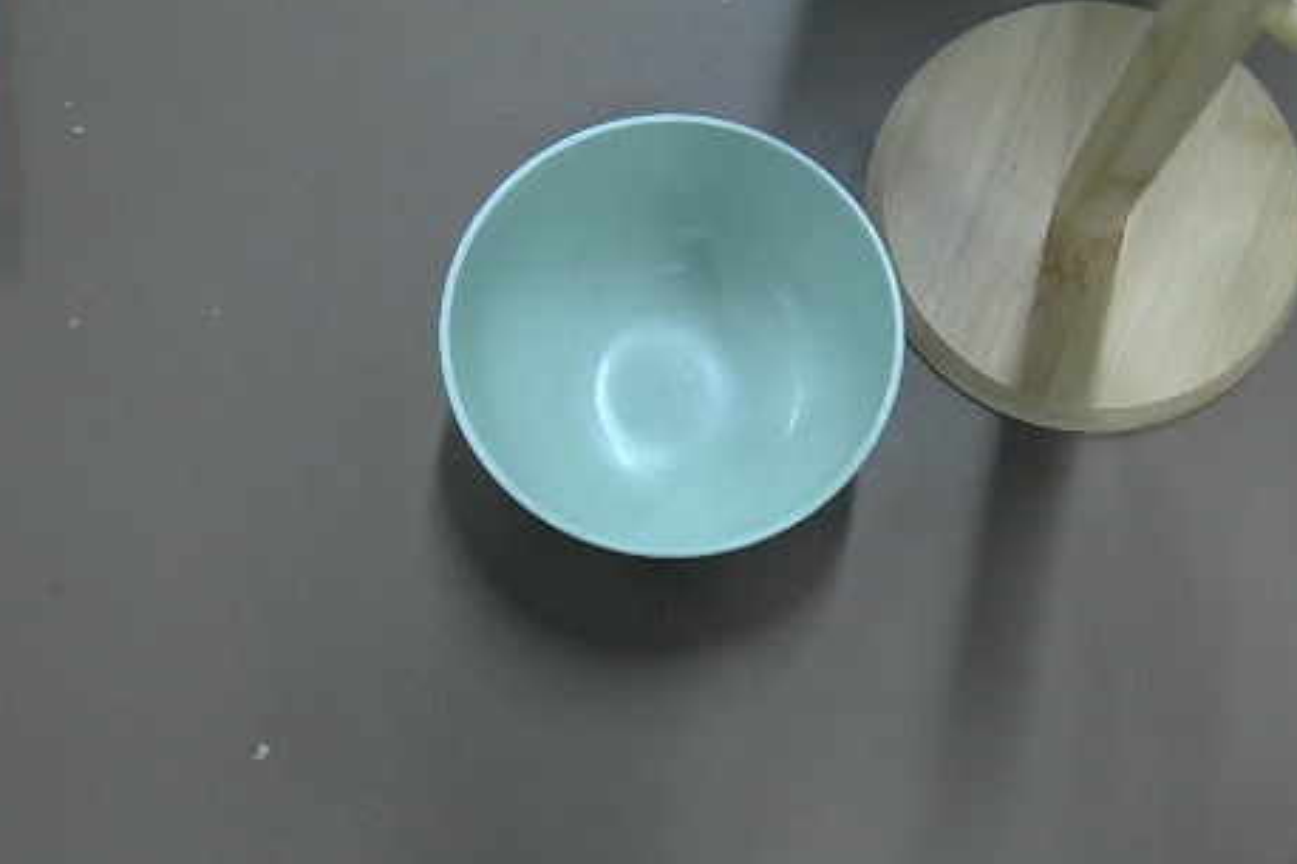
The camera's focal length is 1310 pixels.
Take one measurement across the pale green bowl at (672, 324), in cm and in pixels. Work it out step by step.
Physical span ≈ 13.3 cm
Edges: (440, 337), (901, 337)
Span in the image = 901 - 440 = 461 px
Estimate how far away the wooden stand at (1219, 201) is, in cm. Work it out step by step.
Physical span ≈ 12.3 cm
Edges: (1110, 7), (1285, 319)
Span in the image = √((1285 - 1110)² + (319 - 7)²) = 358 px
Depth = focal length · physical span / span in the image = 1310 · 12.3 / 358 = 45.0 cm
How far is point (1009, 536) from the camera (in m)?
0.429
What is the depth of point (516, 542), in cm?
42.4
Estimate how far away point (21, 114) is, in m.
0.443
